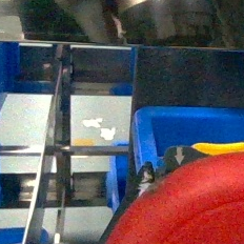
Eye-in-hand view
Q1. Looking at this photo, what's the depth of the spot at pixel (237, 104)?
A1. 43.1 cm

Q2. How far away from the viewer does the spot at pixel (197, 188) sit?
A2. 6.0 cm

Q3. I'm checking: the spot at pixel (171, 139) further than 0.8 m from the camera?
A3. no

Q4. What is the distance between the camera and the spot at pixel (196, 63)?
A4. 40.7 cm

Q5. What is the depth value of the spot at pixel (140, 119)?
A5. 40.3 cm

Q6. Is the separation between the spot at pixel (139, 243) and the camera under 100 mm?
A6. yes

